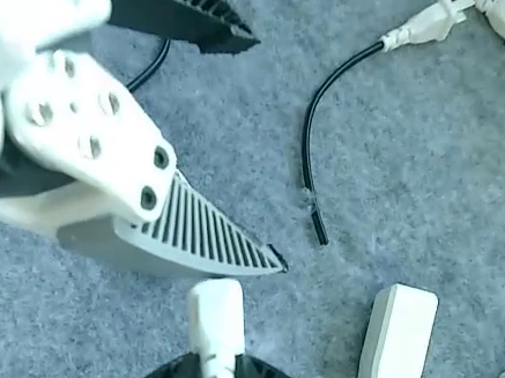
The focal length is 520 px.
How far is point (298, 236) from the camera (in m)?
0.254
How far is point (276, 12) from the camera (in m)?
0.283
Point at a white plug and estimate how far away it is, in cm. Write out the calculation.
Pixel: (403, 311)
Edge pixels: (364, 345), (424, 359)
Size in the image = √((424 − 364)² + (359 − 345)²) = 62 px
True size ≈ 2.6 cm
Depth = focal length × true size ÷ size in the image = 520 × 2.6 ÷ 62 = 21.8 cm
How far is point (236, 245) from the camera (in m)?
0.158
